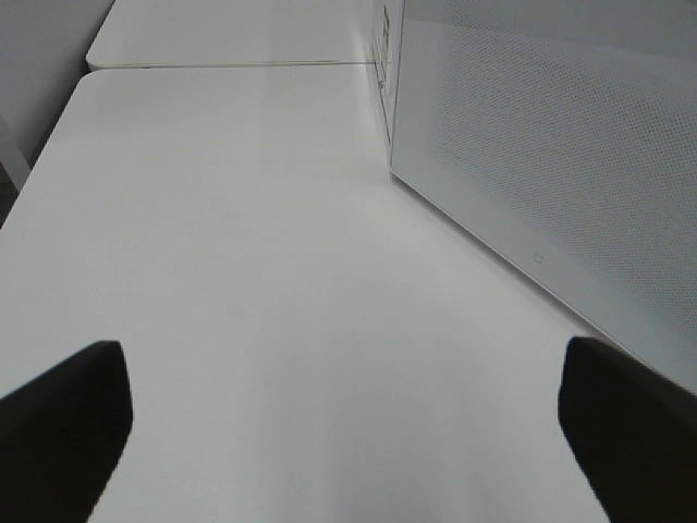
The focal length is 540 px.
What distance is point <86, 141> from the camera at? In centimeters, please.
Around 59.4cm.
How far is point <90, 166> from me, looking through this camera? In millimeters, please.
564mm or so.
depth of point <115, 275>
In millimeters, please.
Close to 461mm.
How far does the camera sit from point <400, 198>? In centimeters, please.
Point <400, 198> sits about 52.1cm away.
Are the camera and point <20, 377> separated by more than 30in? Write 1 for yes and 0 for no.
0
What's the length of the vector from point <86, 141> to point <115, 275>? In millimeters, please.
~211mm
